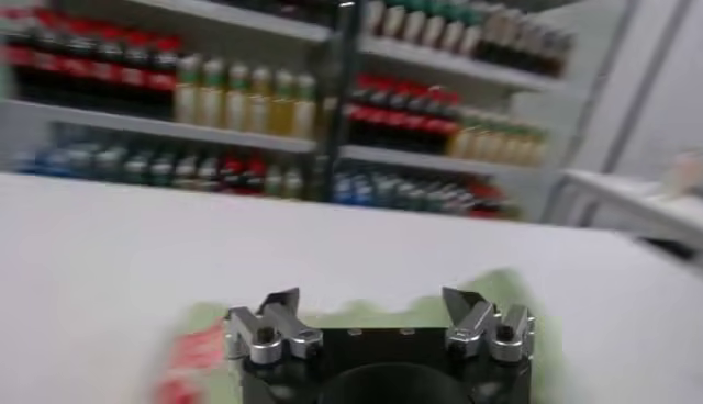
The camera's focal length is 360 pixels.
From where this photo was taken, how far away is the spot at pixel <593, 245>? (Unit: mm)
Its depth is about 674 mm.

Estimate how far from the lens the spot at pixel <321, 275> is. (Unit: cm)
It's 42.1 cm away.

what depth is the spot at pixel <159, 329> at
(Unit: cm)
29.9 cm.

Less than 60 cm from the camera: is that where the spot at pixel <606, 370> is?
yes

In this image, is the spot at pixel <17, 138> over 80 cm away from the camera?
yes

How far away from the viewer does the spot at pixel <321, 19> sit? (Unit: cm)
It's roughly 112.3 cm from the lens.

